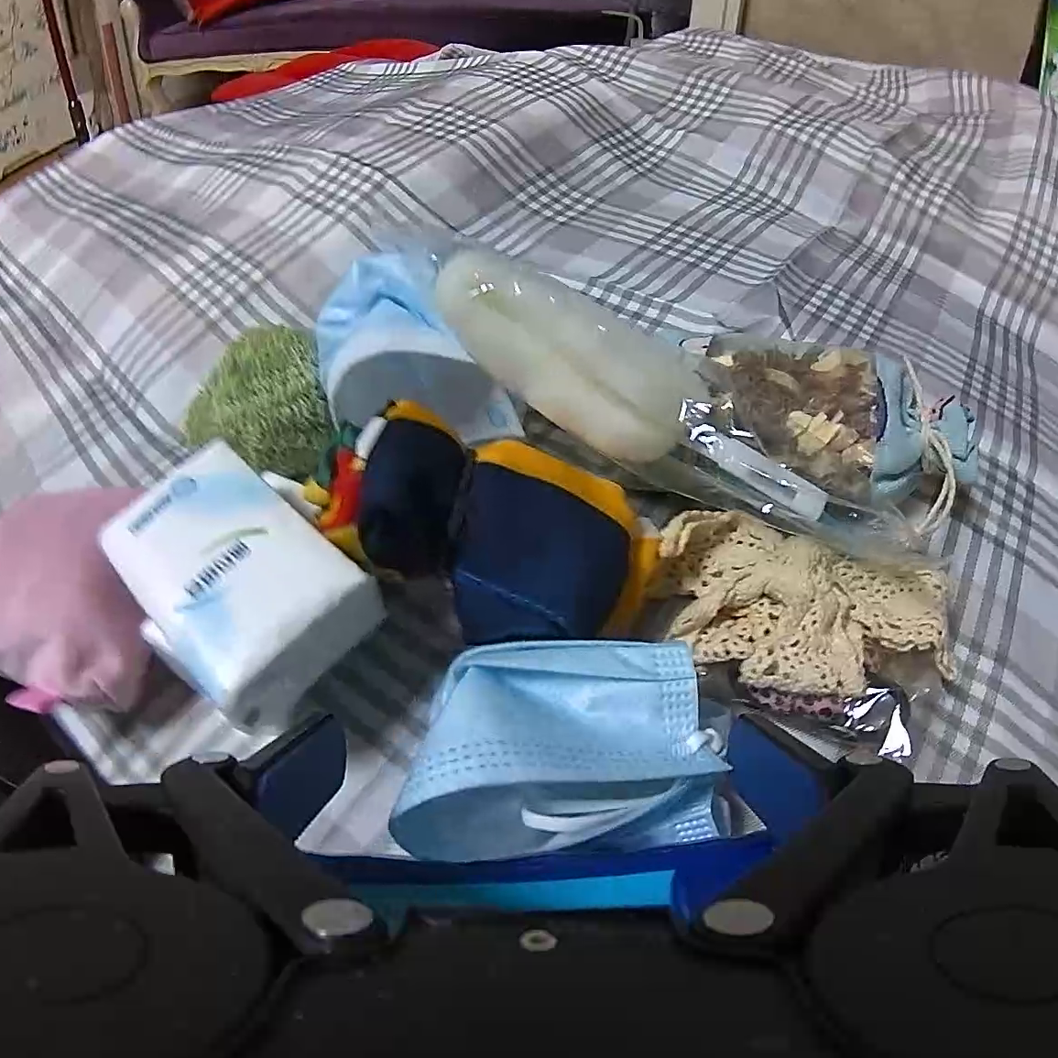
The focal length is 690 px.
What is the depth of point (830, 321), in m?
0.304
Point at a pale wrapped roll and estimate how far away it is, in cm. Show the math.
Position in the image: (572, 355)
Edge pixels: (532, 408), (591, 300)
Span in the image = sqrt((591 - 532)**2 + (408 - 300)**2) = 123 px
Actual span ~ 3.5 cm
Distance = focal length * actual span / span in the image = 690 * 3.5 / 123 = 19.6 cm
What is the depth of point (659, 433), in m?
0.183
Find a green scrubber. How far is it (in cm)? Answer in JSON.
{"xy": [265, 401], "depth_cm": 21.4}
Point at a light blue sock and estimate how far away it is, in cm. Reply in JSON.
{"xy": [388, 337], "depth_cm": 19.4}
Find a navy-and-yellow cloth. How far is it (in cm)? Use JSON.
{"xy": [526, 539], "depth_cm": 17.4}
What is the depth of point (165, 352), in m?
0.294
